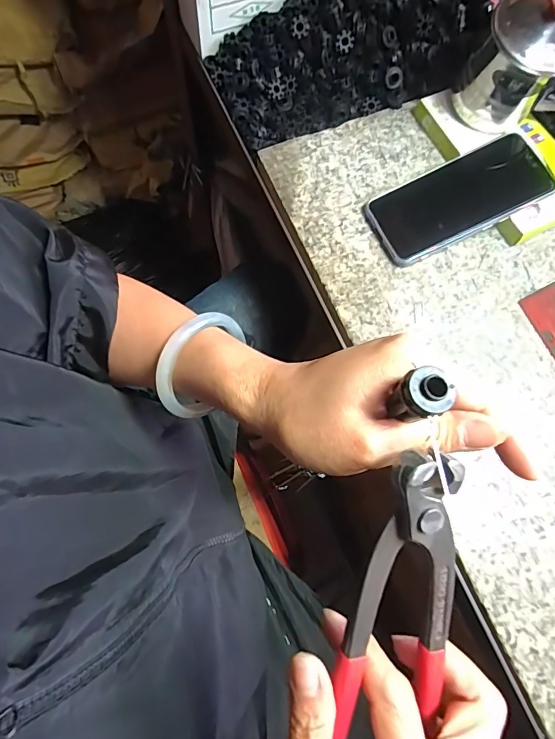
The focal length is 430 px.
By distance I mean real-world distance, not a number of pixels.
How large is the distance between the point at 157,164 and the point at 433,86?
89.6cm

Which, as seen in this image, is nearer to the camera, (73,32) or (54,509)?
(54,509)

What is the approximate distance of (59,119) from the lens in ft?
3.344

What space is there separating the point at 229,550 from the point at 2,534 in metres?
0.251

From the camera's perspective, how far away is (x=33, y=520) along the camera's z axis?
0.653 feet

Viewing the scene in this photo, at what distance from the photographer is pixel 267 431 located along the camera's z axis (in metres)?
0.207

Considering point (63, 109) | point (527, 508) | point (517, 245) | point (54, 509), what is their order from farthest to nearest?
point (63, 109) → point (517, 245) → point (527, 508) → point (54, 509)

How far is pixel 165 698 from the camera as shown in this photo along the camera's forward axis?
0.811 ft

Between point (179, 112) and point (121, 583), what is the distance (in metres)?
1.241

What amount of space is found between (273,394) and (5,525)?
13.4 cm

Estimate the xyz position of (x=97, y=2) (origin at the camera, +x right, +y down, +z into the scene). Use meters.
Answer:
(-0.354, -0.721, 0.809)

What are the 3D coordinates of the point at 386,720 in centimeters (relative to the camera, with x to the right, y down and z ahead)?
(4.3, 14.0, 17.5)

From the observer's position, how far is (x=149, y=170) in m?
1.150

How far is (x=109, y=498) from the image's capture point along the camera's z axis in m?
0.243

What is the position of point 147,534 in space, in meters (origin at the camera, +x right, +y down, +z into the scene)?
(-0.079, 0.100, 0.257)

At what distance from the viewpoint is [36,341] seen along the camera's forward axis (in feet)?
0.841

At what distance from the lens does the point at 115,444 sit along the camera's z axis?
25.9 cm

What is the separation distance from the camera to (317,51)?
44.6 centimetres

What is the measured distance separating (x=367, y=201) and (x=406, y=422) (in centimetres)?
30.5

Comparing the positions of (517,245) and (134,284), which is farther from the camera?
(517,245)

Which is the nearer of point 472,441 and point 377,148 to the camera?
point 472,441

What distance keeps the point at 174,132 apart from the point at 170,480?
118.2cm

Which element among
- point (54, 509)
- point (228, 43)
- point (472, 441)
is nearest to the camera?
point (472, 441)
